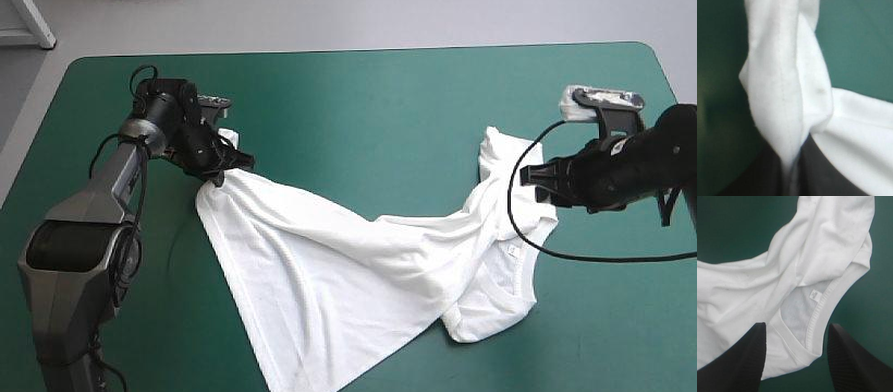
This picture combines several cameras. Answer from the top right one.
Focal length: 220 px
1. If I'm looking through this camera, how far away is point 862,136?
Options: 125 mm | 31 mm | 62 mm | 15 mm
125 mm
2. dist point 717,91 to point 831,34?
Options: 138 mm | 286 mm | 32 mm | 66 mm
66 mm
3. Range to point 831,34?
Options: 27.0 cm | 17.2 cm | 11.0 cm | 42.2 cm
11.0 cm
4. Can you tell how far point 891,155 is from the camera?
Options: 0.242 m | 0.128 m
0.128 m
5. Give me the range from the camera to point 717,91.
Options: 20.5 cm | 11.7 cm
11.7 cm
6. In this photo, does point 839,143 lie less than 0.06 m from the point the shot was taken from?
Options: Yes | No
No
